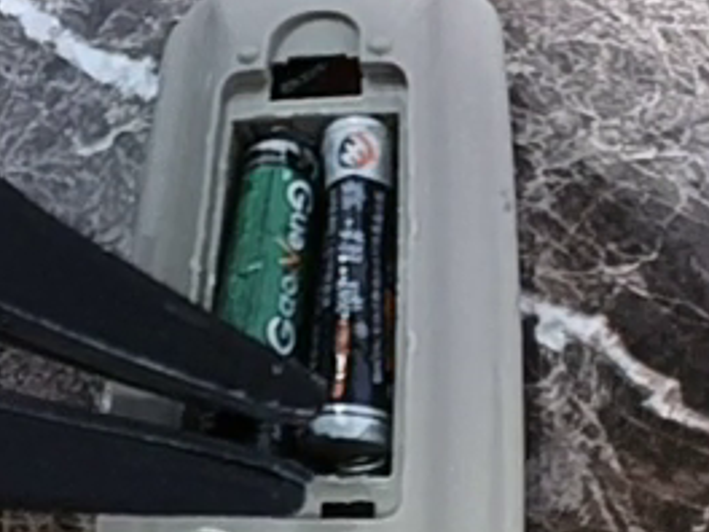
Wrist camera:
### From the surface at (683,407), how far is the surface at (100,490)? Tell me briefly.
Estimated: 0.077 metres.

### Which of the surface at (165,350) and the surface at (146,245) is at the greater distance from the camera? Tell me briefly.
The surface at (146,245) is further.

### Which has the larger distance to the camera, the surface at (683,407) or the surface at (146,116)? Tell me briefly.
The surface at (146,116) is further.

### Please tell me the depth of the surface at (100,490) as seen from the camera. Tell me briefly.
The depth is 0.068 metres.

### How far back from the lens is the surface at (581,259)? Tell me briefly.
Close to 0.125 metres.

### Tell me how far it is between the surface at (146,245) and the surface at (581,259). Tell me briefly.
Estimated: 0.058 metres.

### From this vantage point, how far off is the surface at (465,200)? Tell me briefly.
It's roughly 0.108 metres from the lens.

